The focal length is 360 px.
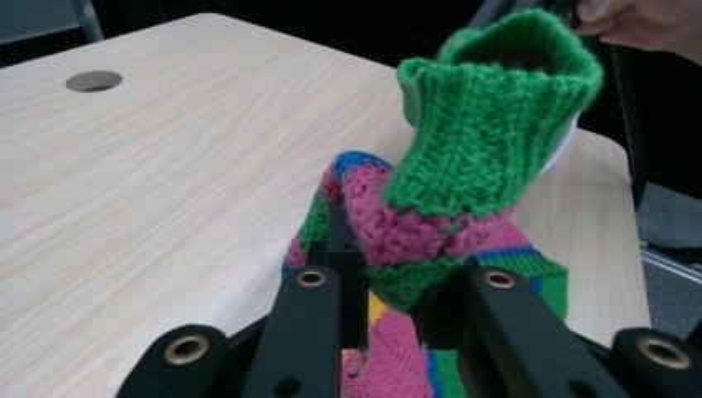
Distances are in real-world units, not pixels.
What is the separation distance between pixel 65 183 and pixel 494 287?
29.9cm

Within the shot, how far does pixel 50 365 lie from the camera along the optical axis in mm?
172

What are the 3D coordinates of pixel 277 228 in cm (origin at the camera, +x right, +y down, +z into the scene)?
(-5.1, 2.0, 25.0)

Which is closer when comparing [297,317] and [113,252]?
[297,317]

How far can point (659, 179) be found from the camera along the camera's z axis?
1145 mm

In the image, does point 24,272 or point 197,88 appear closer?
point 24,272

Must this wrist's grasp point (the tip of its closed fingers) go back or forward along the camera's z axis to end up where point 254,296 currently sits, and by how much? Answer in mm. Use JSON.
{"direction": "forward", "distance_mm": 97}

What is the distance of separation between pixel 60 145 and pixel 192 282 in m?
0.18

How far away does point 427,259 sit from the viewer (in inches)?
2.97

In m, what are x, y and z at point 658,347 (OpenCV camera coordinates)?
(0.049, 0.024, 0.057)

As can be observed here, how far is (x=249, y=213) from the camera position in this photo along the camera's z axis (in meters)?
0.26

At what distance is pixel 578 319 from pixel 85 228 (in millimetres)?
321

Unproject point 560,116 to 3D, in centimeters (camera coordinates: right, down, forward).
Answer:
(3.6, -1.4, 6.2)

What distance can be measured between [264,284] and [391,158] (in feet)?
0.54

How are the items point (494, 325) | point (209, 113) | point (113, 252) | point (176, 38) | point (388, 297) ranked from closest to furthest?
point (494, 325) → point (388, 297) → point (113, 252) → point (209, 113) → point (176, 38)

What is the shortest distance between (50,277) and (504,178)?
0.811ft

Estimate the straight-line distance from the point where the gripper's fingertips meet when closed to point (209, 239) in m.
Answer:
0.16

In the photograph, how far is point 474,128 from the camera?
0.06m

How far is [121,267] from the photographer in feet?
0.70

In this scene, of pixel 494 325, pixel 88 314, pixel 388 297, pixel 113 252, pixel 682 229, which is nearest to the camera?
pixel 494 325

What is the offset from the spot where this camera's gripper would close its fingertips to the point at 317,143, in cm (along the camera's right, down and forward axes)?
(-4.1, -5.8, 21.2)

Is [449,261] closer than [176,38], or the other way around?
[449,261]

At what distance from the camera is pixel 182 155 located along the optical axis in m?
0.29

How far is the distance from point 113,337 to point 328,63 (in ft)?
1.21

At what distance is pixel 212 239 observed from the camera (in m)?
0.24

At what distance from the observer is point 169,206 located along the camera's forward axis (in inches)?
9.92

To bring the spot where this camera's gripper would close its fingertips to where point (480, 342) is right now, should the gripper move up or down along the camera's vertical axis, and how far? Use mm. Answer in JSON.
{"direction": "down", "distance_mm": 20}
